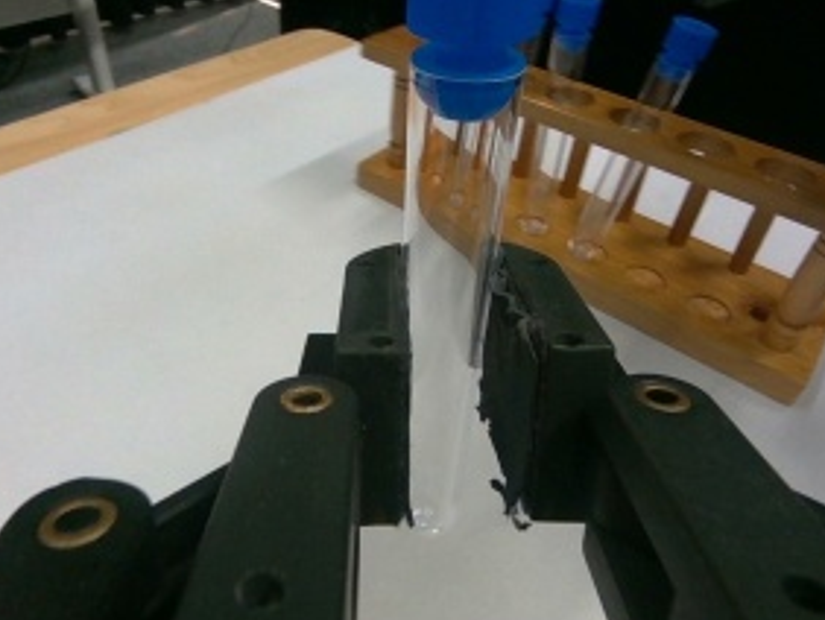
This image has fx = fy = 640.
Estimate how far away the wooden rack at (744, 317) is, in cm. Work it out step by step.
Physical size ≈ 9.0 cm
Opposite edges: (659, 337), (729, 135)
Size in pixels = √((729 − 659)² + (337 − 135)²) = 214 px
Distance from the camera = focal length × physical size ÷ size in pixels = 640 × 9.0 ÷ 214 = 26.9 cm
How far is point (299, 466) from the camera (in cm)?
6.1
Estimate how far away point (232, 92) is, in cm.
45.4
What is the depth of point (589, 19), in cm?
25.3
